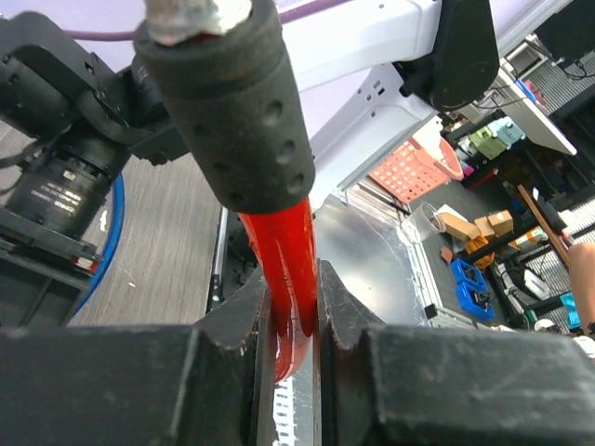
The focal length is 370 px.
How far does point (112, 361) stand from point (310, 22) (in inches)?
11.08

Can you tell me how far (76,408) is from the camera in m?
0.030

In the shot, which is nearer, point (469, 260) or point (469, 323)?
point (469, 323)

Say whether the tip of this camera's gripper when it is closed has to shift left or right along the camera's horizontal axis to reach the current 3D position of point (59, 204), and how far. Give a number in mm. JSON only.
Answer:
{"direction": "left", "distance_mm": 169}

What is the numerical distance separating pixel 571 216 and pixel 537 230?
346 millimetres

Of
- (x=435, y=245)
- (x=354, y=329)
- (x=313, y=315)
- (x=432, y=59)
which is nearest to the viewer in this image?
(x=354, y=329)

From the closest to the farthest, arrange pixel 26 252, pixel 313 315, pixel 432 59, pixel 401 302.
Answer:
pixel 313 315, pixel 26 252, pixel 432 59, pixel 401 302

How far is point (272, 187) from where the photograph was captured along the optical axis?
0.063 metres

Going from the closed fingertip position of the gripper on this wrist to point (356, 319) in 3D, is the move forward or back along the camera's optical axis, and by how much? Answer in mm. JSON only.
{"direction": "back", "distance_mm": 63}

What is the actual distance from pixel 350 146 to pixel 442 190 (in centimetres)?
386.2

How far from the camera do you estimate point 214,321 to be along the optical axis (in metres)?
0.083

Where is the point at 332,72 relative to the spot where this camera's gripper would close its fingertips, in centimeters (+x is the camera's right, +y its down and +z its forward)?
(3.0, -13.8, 14.0)

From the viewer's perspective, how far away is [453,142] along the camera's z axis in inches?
51.50

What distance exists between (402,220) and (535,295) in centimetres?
301.2

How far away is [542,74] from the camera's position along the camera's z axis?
378.8 cm

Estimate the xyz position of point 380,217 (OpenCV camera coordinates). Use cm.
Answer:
(21.3, -1.8, 93.8)

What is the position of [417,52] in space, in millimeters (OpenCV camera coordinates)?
(98, -141, 296)

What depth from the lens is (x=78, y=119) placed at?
0.261 meters

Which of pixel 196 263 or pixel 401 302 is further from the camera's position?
pixel 401 302

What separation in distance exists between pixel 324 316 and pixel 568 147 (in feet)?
3.397

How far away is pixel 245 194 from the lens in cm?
6.3

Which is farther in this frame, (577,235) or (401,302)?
(577,235)

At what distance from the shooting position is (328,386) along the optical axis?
6.5 centimetres

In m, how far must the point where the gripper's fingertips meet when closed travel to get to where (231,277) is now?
0.384

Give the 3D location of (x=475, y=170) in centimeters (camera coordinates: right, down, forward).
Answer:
(213.7, -65.4, 436.4)

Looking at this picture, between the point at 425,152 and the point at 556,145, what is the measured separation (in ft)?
1.063

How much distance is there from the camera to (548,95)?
3.767 m
